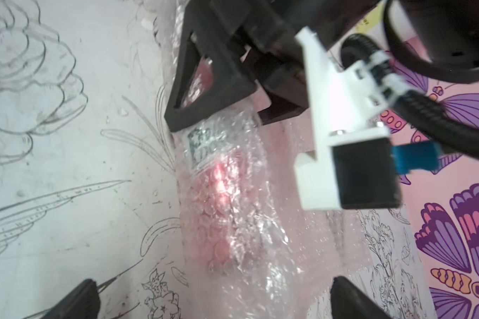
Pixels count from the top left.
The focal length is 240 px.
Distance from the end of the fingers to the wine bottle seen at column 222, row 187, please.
It measures 0.074 meters.
